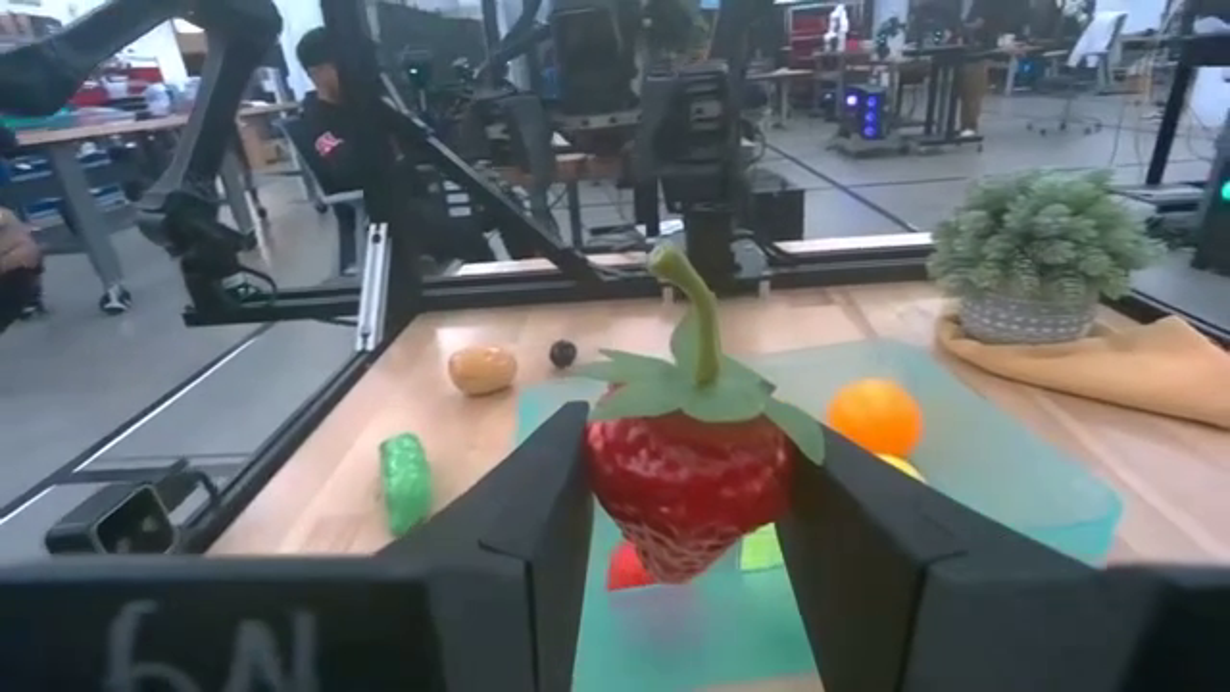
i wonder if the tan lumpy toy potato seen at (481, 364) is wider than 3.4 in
nope
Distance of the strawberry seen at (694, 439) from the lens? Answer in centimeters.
About 8.1 cm.
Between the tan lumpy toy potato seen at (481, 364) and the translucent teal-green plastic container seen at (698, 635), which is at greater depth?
I think the tan lumpy toy potato.
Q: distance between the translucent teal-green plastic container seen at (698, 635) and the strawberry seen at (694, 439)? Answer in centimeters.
That's roughly 19.3 cm.
